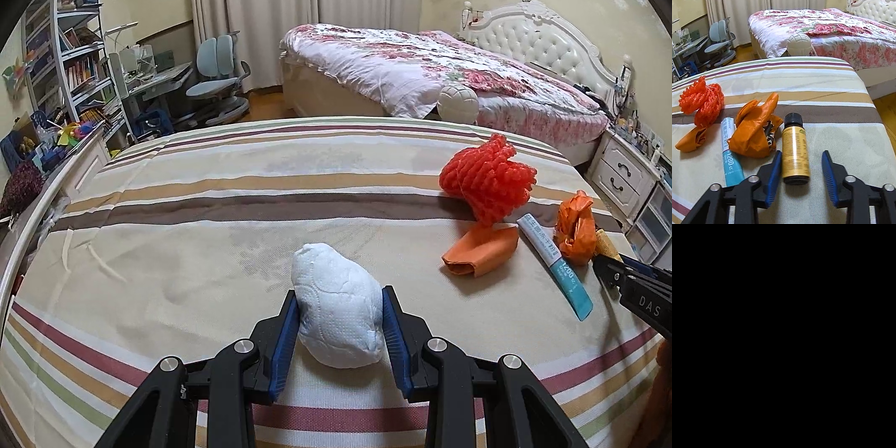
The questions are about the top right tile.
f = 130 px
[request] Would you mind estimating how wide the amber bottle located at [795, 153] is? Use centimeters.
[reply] It measures about 2.2cm.
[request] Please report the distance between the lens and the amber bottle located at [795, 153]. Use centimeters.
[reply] Around 10.7cm.
